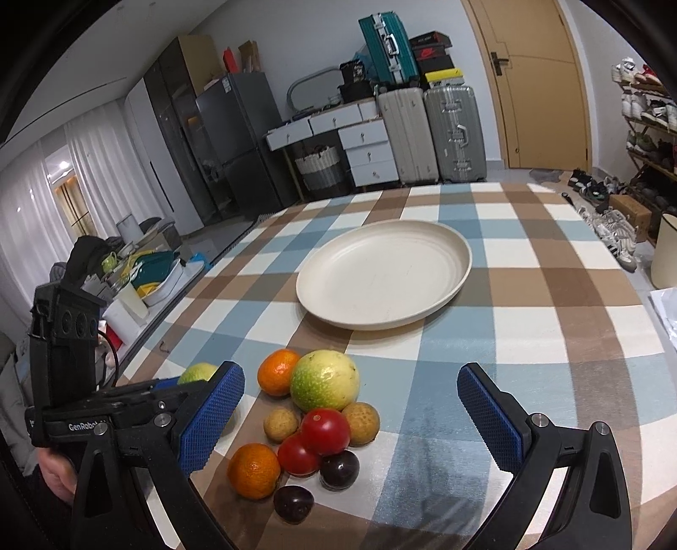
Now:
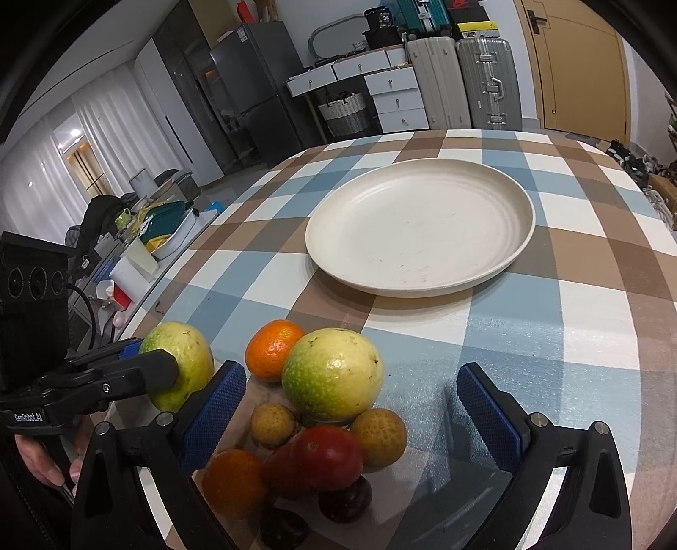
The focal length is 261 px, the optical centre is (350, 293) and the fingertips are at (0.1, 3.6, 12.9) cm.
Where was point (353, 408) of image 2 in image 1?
[340, 400]
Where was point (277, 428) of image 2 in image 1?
[286, 424]
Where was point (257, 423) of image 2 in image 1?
[270, 422]
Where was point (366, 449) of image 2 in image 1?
[351, 427]
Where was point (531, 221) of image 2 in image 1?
[468, 265]
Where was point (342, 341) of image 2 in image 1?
[331, 355]
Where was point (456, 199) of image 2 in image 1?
[413, 253]
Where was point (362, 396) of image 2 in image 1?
[347, 391]
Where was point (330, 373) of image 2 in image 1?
[325, 376]
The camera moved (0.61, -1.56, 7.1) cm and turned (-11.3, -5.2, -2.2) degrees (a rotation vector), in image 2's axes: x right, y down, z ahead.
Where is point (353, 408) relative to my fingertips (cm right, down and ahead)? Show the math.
In image 1: (340, 400)
Lens distortion: small
Without the rotation = (340, 400) rotated by (11.3, 5.2, 2.2) degrees = (361, 344)
Parallax in y = 344 - 408 = -64 px
Pixels from centre = 344 - 293 = 51 px
Depth = (focal length * move down - pixels from centre * move ahead) / parallax = (261 * (-1.56) - 51 * 7.1) / (-64) = (-407.16 - 362.1) / (-64) = -769.26 / (-64) = 12.0 cm
Right of the camera ≈ 0.1 cm
Down from the camera ≈ 5.7 cm
Offset = (right, down, depth) - fingertips = (0.1, 5.7, 12.0) - (0.1, 3.6, 12.9) = (0.0, 2.1, -0.9) cm
Between the fingers? maybe
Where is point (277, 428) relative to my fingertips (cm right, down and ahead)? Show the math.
In image 1: (286, 424)
Lens distortion: noticeable, but triangulation still works here
Without the rotation = (286, 424) rotated by (11.3, 5.2, 2.2) degrees = (311, 361)
Parallax in y = 361 - 428 = -67 px
Pixels from centre = 361 - 293 = 68 px
Depth = (focal length * move down - pixels from centre * move ahead) / parallax = (261 * (-1.56) - 68 * 7.1) / (-67) = (-407.16 - 482.8) / (-67) = -889.96 / (-67) = 13.3 cm
Right of the camera ≈ -4.3 cm
Down from the camera ≈ 7.9 cm
Offset = (right, down, depth) - fingertips = (-4.3, 7.9, 13.3) - (0.1, 3.6, 12.9) = (-4.4, 4.3, 0.4) cm
Between the fingers? no
